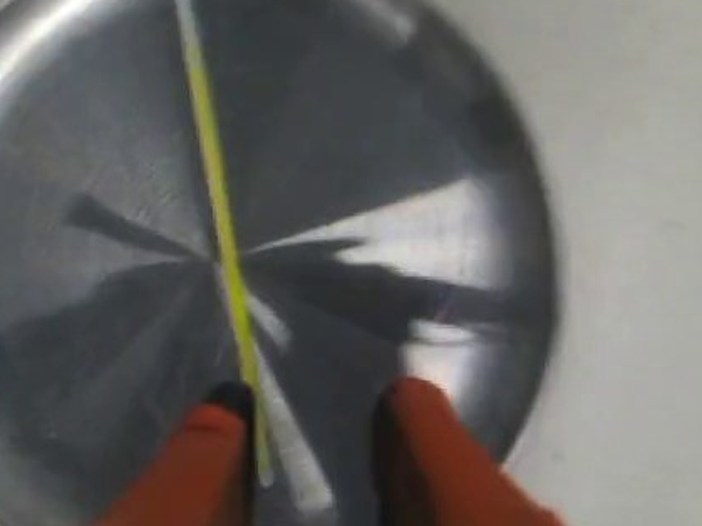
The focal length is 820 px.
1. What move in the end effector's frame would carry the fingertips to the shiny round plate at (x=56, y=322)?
4.0 inches to the left, 3.0 inches down and 7.4 inches forward
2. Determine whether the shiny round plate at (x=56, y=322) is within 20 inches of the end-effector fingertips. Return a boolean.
True
